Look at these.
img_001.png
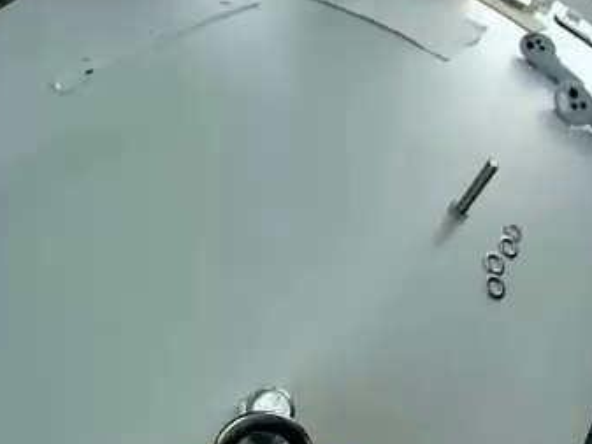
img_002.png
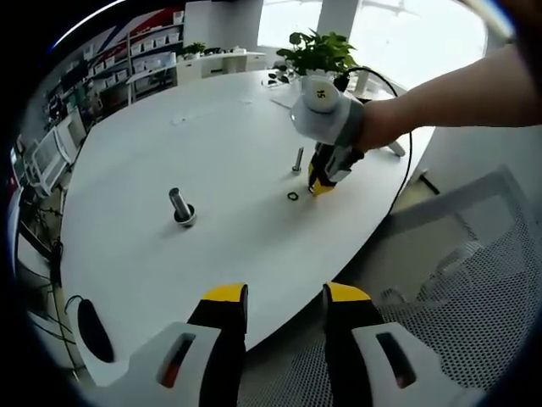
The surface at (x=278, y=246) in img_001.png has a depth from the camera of 9.6 inches.
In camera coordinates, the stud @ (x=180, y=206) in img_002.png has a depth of 9.0 inches.
